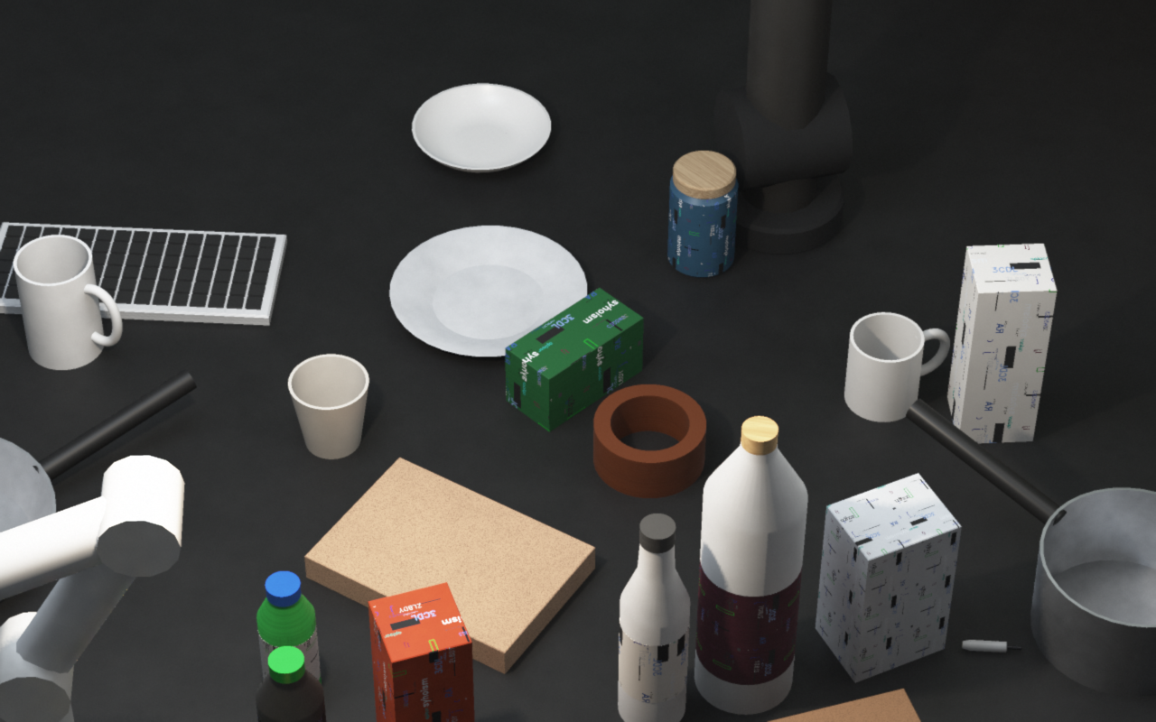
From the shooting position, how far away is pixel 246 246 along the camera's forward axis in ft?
9.606

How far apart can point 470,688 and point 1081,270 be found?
926 millimetres

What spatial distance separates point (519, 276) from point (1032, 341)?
0.559 metres

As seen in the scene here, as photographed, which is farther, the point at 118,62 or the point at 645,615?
the point at 118,62

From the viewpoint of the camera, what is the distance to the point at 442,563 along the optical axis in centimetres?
258.1

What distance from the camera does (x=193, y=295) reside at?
2.869 m

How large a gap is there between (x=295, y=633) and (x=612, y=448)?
0.393 meters

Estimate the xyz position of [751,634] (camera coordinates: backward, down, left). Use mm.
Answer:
(-2417, 236, -149)

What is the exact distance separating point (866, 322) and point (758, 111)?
26.1 centimetres

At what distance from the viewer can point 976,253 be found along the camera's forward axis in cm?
264.5

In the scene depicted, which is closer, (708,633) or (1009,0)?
(708,633)

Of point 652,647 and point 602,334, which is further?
point 602,334

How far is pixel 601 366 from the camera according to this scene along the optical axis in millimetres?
2757

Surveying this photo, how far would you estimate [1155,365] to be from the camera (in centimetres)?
282.3

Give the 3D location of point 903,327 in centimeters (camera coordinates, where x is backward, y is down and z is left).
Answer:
(-276.1, -3.3, -32.0)

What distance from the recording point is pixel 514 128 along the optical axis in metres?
3.091

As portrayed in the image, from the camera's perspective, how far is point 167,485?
219.9 cm
